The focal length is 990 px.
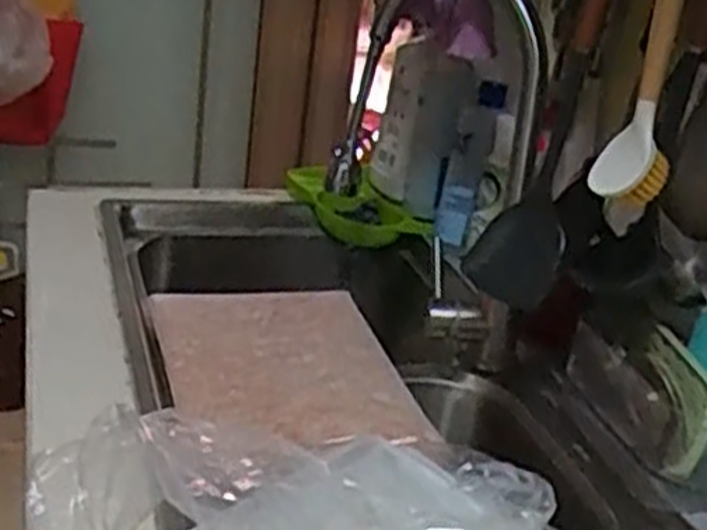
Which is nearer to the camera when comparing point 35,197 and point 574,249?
point 574,249

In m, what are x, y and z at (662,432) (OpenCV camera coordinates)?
(0.234, 0.127, 0.752)

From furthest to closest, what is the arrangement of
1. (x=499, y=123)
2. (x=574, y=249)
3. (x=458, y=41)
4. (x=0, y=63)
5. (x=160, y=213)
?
(x=0, y=63) → (x=160, y=213) → (x=499, y=123) → (x=458, y=41) → (x=574, y=249)

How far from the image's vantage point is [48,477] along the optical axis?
545 mm

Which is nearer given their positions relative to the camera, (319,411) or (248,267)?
(319,411)

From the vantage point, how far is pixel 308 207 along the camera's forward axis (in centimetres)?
129.1

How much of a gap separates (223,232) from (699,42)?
704 mm

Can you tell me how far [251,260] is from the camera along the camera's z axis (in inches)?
50.63

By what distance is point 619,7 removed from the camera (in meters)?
0.789

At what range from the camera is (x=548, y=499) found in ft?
1.767

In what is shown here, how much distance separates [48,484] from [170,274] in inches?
28.60

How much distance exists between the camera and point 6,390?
2153 millimetres

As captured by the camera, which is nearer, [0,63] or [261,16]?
[0,63]

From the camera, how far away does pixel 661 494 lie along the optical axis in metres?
0.761

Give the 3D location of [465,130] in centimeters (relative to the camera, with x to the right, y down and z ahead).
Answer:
(12.8, -15.4, 113.0)

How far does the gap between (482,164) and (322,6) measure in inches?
44.73

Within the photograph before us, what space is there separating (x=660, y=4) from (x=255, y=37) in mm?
1567

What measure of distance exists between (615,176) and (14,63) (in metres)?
1.432

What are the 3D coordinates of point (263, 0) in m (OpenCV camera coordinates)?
(-0.188, -0.554, 2.066)

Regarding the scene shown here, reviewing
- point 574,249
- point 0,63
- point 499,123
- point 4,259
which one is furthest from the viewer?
point 4,259

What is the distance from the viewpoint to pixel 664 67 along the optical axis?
0.713 m

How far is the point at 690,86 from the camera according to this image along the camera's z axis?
2.444 ft

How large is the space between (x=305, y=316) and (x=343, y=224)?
12.30 inches
